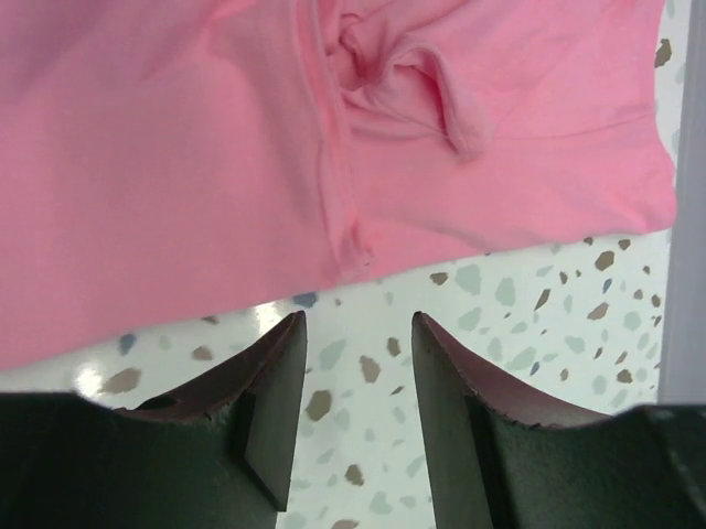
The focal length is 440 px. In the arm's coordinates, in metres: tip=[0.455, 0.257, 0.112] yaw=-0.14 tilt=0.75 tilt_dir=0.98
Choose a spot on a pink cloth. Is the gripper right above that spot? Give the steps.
Pink cloth: pixel (210, 157)
Going straight down, the gripper lands at: (292, 267)
Error right in the picture ≈ -0.040 m
Error up in the picture ≈ 0.059 m
Picture right, in the arm's axes = (cos(yaw), sin(yaw)) = (cos(-0.14), sin(-0.14)) = (0.990, -0.140)
Picture up, in the arm's axes = (-sin(yaw), cos(yaw)) = (0.140, 0.990)
Move = error right × picture right + error up × picture up = -0.040 × (0.990, -0.140) + 0.059 × (0.140, 0.990) = (-0.031, 0.064) m
Target = tip + move = (0.455, 0.257) + (-0.031, 0.064) = (0.424, 0.321) m
Distance to move = √((-0.031)² + 0.064²) = 0.071 m
Lined up (within 0.02 m)? 0.071 ≥ 0.02, so no
